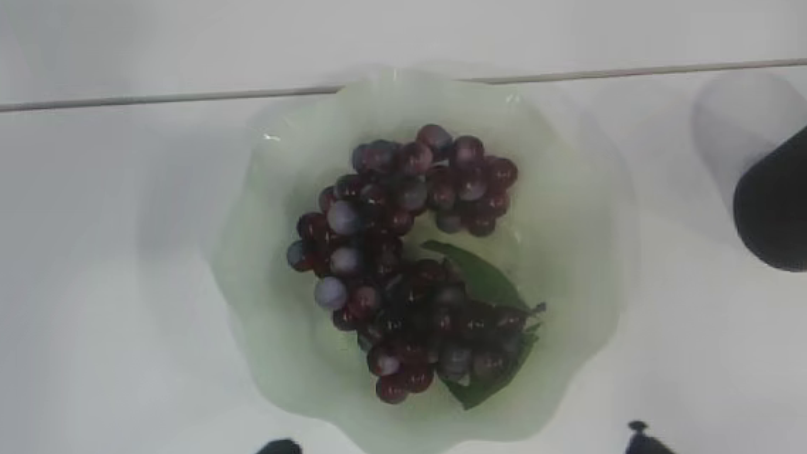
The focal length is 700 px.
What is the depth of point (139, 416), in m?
0.404
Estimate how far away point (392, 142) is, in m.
0.376
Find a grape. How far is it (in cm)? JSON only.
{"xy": [343, 217], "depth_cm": 36.9}
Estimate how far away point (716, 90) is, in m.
0.470
